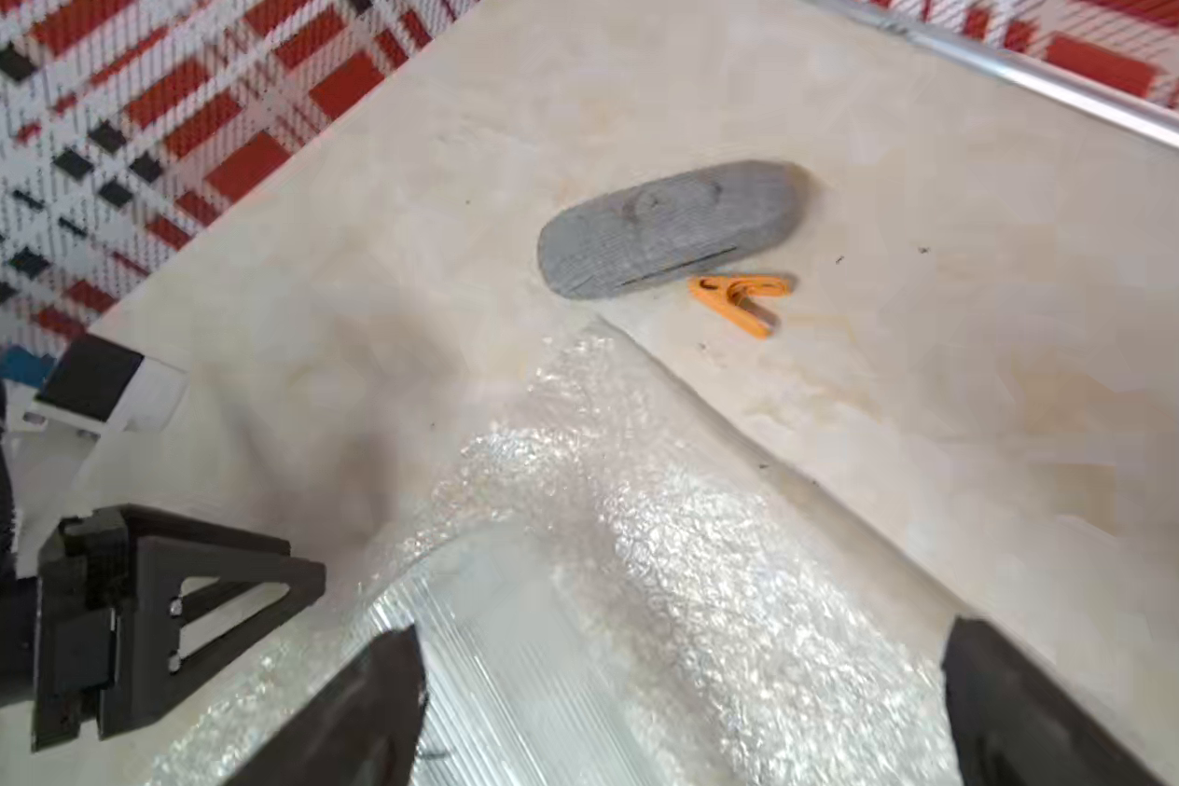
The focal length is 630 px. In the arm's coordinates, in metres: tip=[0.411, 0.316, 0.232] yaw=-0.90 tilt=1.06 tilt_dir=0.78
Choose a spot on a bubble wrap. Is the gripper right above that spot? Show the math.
Bubble wrap: pixel (783, 710)
Spot straight below the gripper: (767, 745)
Offset right in the picture ≈ 0.008 m
Offset up in the picture ≈ 0.012 m
Picture right, in the arm's axes = (cos(yaw), sin(yaw)) = (cos(-0.90), sin(-0.90)) = (0.622, -0.783)
Picture up, in the arm's axes = (-sin(yaw), cos(yaw)) = (0.783, 0.622)
Move = offset right * picture right + offset up * picture up = 0.008 * (0.622, -0.783) + 0.012 * (0.783, 0.622) = (0.014, 0.001) m
New position = tip + move = (0.411, 0.316) + (0.014, 0.001) = (0.425, 0.317) m
Distance to move = sqrt(0.014^2 + 0.001^2) = 0.014 m
Lined up (within 0.02 m)? 0.014 < 0.02, so yes
